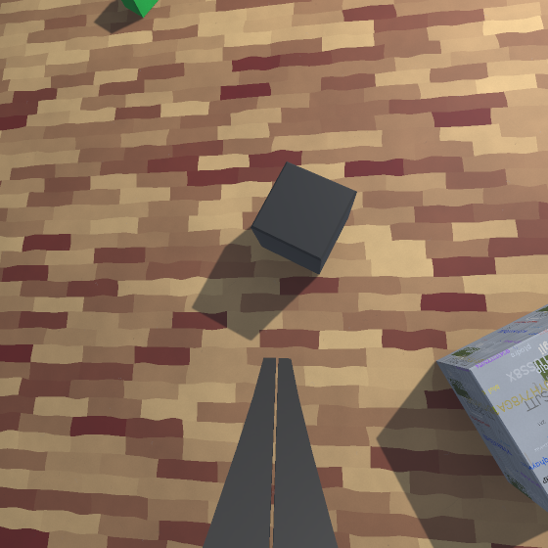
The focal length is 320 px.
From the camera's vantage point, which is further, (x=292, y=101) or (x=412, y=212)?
(x=292, y=101)

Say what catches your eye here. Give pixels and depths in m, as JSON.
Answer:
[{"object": "block", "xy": [303, 216], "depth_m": 0.203}]

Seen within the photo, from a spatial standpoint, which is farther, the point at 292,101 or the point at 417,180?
the point at 292,101

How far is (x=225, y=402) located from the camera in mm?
238

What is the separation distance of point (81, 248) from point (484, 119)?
35.3cm

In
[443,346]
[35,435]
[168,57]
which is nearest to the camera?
[443,346]

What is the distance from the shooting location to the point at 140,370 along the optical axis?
25.0 cm

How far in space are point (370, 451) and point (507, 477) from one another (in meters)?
0.086

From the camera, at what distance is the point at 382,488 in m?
0.217

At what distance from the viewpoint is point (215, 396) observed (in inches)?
9.44

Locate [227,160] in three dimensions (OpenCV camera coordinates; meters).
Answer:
(-0.040, -0.098, 0.273)

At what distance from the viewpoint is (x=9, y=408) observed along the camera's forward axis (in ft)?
0.843

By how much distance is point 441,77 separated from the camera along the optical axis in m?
0.264

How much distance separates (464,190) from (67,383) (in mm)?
351

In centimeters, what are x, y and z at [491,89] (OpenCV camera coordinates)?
(17.8, -15.0, 25.7)

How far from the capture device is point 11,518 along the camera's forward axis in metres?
0.242

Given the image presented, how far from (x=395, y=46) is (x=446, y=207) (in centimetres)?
15.2

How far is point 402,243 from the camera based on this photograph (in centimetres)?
24.4
